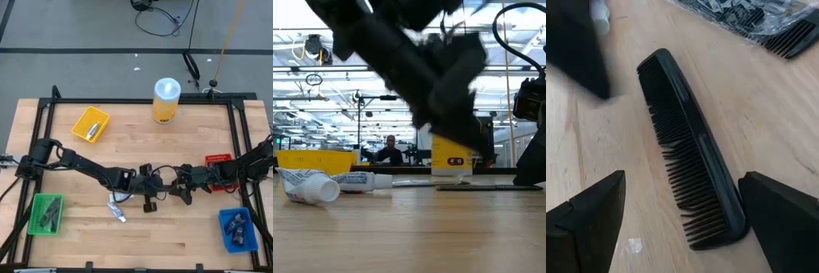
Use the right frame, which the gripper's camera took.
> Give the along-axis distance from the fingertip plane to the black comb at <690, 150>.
~0.021 m
